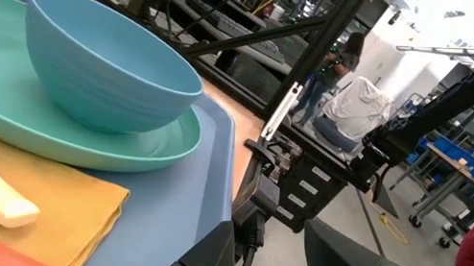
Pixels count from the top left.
How far ahead of the fingertips is the yellow napkin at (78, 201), measured along the gripper's pointing direction? No need to be exact. Tell me briefly.
Around 82 mm forward.
Align with the yellow napkin: left or right? Tell me briefly.
From what I can see, left.
